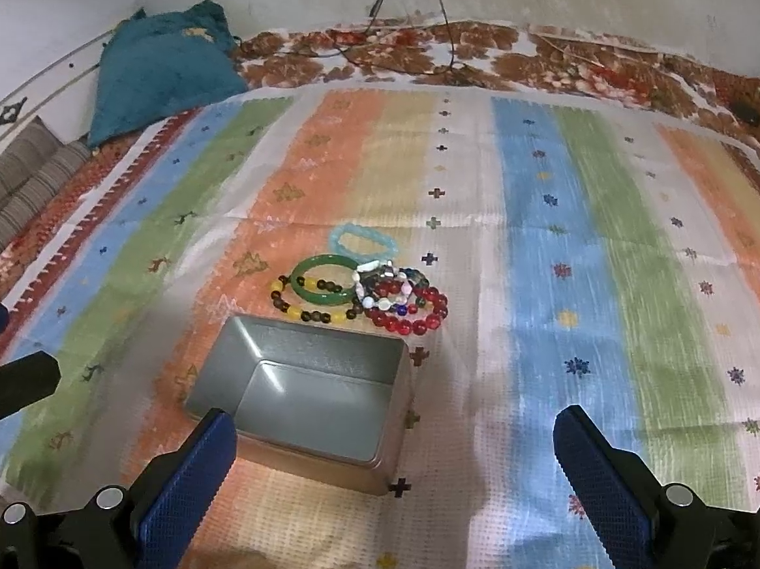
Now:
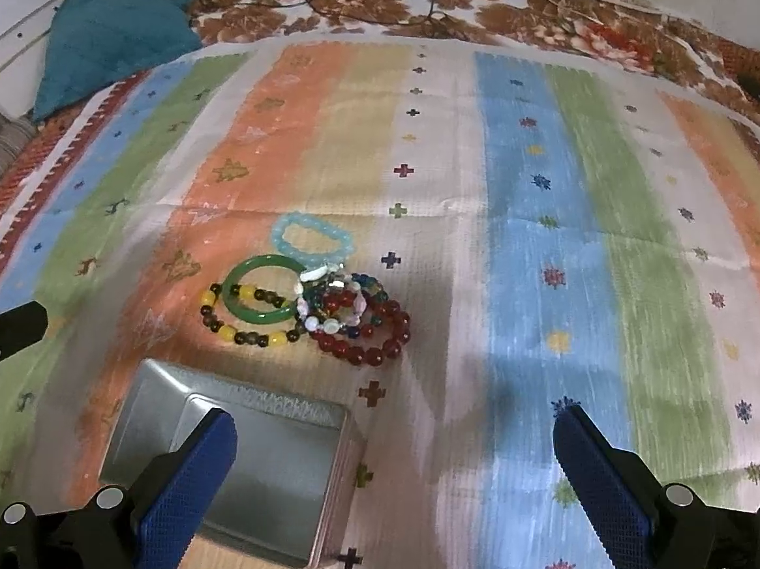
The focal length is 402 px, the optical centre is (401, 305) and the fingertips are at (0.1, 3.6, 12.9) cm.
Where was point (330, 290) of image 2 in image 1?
[382, 280]
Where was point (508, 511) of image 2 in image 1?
[534, 446]
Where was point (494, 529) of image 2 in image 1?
[523, 458]
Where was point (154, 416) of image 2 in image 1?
[232, 370]
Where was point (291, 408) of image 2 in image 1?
[350, 367]
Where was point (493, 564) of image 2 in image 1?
[524, 488]
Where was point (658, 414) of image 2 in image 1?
[657, 377]
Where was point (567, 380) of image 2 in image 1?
[577, 348]
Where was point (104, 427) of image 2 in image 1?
[177, 388]
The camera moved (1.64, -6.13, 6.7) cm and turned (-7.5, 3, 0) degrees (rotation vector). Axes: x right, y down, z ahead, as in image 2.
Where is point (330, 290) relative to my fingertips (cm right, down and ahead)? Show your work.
In image 1: (382, 280)
Lens distortion: small
With the camera's turn undone = (382, 280) rotated by (7.5, -3, 0) degrees = (360, 226)
Shift in y = 226 - 290 = -64 px
Pixels from centre = 226 - 305 = -79 px
Depth = (focal length × move down - pixels from centre × move ahead) / shift = (402 × (-6.13) - (-79) × 6.7) / (-64) = (-2464.26 - (-529.3)) / (-64) = -1934.96 / (-64) = 30.2 cm
Right of the camera = (x - centre x) × depth / focal length = (330 - 401) × 30.2 / 402 = -5.3 cm
Down from the camera = (y - centre y) × depth / focal length = (290 - 305) × 30.2 / 402 = -1.1 cm
From the fingertips = (right, down, depth) - fingertips = (-5.3, -1.1, 30.2) - (0.1, 3.6, 12.9) = (-5.4, -4.7, 17.3) cm
Is that point where the fingertips would close? no
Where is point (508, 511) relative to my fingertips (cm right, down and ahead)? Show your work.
In image 1: (534, 446)
Lens distortion: too large to triangulate
Estimated depth ≈ 21.9 cm
Right of the camera ≈ 6.6 cm
Down from the camera ≈ 12.8 cm
From the fingertips = (right, down, depth) - fingertips = (6.6, 12.8, 21.9) - (0.1, 3.6, 12.9) = (6.5, 9.2, 9.0) cm
Is that point where the fingertips would close? no
